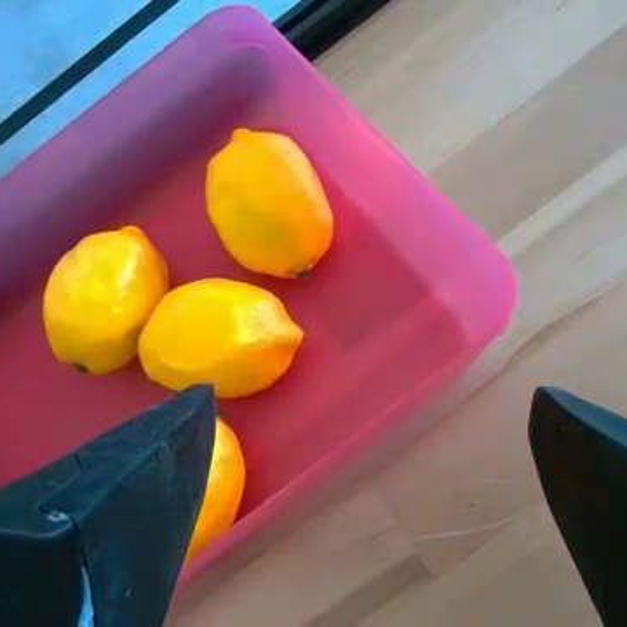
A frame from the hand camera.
How far should the hand move laterally to line up with the pink tray at <444, 262>, in centimetres? Digits only. Use signs: + is right.

5.1

What is the remaining forward travel for the fingers to reach the pink tray at <444, 262>, in centimetres? Digits only.

15.0

